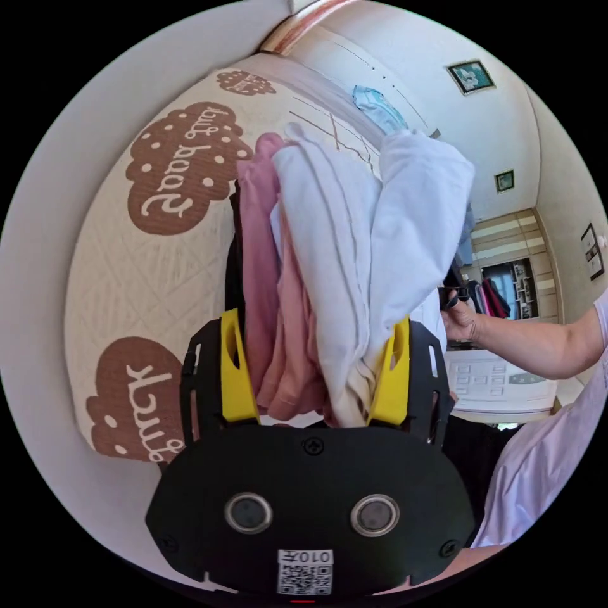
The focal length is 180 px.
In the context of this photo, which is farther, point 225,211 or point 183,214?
point 225,211

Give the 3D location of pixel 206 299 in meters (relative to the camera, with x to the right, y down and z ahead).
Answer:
(-0.099, -0.010, 0.164)

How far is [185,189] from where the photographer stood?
0.156m

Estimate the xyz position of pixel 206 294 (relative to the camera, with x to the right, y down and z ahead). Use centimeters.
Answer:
(-10.0, -1.6, 16.4)

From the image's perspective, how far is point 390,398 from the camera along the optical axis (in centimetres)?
6.4

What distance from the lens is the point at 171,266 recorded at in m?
0.145

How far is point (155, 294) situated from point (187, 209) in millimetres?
104

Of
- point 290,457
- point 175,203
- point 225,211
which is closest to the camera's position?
point 290,457

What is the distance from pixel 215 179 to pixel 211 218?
6.5cm

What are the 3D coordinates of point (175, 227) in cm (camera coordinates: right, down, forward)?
(-14.0, -8.8, 15.0)

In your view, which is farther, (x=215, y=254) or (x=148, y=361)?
(x=215, y=254)

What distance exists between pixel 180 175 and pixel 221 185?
0.193ft

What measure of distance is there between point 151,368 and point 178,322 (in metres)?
0.053

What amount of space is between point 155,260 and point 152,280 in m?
0.021

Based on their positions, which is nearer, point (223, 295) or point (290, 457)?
point (290, 457)

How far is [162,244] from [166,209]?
0.045 m

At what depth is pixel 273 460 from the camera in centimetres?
4.2

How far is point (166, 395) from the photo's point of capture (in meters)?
0.128

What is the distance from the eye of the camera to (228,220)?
0.190 metres

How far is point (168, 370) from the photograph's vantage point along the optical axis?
0.133 m

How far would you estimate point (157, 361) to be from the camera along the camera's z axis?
128 mm

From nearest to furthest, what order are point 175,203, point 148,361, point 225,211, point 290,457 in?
point 290,457 → point 148,361 → point 175,203 → point 225,211

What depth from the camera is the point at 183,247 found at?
0.507ft
